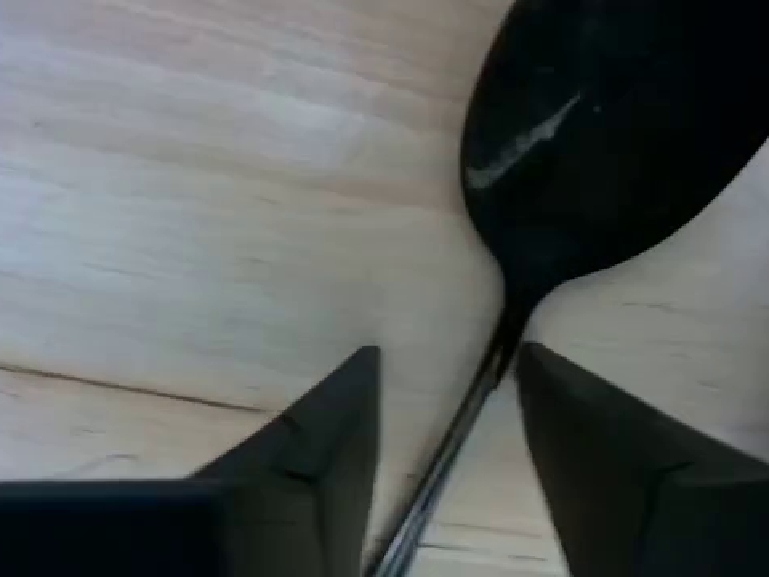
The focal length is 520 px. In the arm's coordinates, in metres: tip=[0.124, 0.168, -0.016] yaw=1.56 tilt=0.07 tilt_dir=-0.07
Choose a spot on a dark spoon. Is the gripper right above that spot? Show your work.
Dark spoon: pixel (635, 93)
Spot straight below the gripper: (461, 374)
Gap right in the image ≈ 0.024 m
Gap up in the image ≈ 0.056 m
Image right, in the arm's axes = (cos(yaw), sin(yaw)) = (cos(1.56), sin(1.56)) = (0.011, 1.000)
Image up, in the arm's axes = (-sin(yaw), cos(yaw)) = (-1.000, 0.011)
Move = gap right × image right + gap up × image up = 0.024 × (0.011, 1.000) + 0.056 × (-1.000, 0.011) = (-0.056, 0.025) m
Goal = tip + move = (0.124, 0.168) + (-0.056, 0.025) = (0.068, 0.193) m
Length of the move = √((-0.056)² + 0.025²) = 0.061 m
Lined up (within 0.02 m)? 0.061 ≥ 0.02, so no
